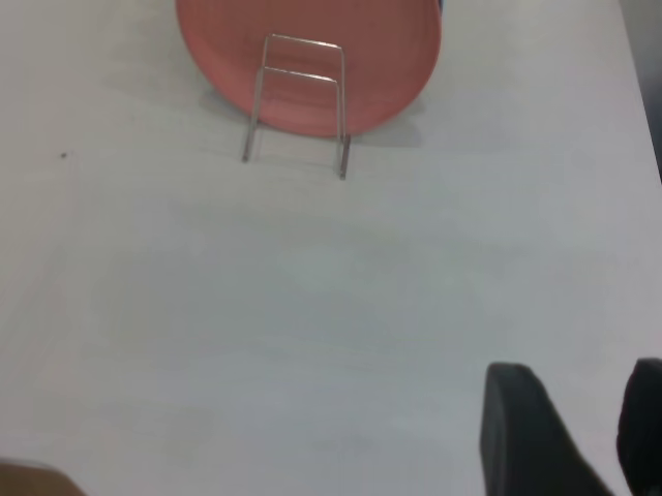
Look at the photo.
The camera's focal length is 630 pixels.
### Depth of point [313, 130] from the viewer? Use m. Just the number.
0.555

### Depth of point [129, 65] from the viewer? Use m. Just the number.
0.587

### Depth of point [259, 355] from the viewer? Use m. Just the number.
0.452

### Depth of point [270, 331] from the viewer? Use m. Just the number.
0.462

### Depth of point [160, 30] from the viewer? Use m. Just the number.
0.614

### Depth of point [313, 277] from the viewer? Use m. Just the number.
0.488

